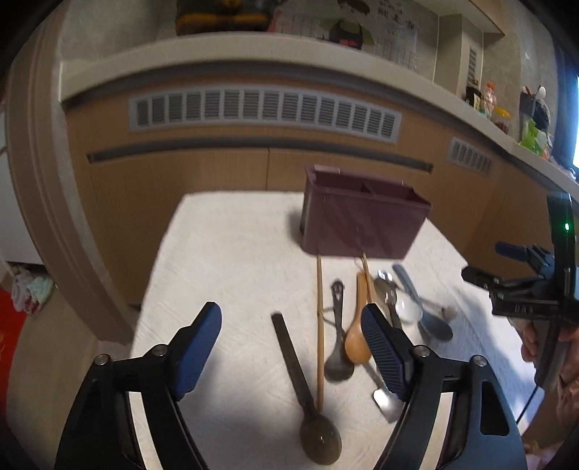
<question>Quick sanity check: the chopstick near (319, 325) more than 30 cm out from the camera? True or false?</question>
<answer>False.</answer>
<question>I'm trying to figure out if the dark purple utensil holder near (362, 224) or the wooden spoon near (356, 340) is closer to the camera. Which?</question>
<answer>The wooden spoon.</answer>
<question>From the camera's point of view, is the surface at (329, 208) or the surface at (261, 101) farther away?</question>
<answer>The surface at (261, 101).</answer>
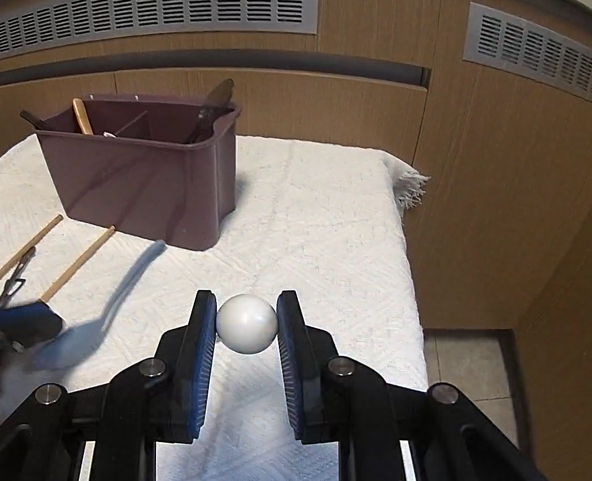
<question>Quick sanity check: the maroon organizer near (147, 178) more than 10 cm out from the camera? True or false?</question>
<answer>True.</answer>
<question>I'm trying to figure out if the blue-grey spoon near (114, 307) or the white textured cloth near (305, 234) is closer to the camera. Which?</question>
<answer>The blue-grey spoon.</answer>
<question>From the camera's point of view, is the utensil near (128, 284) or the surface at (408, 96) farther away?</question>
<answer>The surface at (408, 96).</answer>
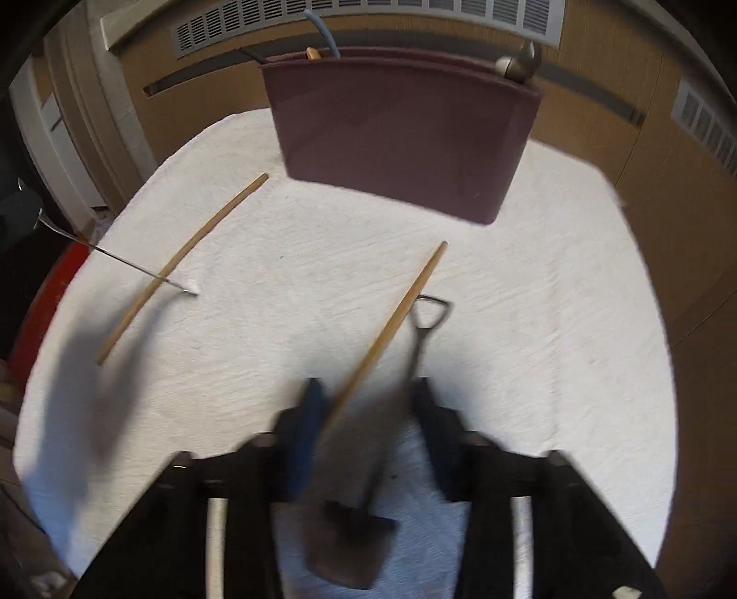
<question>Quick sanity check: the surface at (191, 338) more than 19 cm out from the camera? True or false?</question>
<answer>False.</answer>
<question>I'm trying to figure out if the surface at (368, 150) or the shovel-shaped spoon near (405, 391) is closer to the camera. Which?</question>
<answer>The shovel-shaped spoon near (405, 391).</answer>
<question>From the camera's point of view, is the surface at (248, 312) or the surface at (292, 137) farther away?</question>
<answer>The surface at (292, 137).</answer>
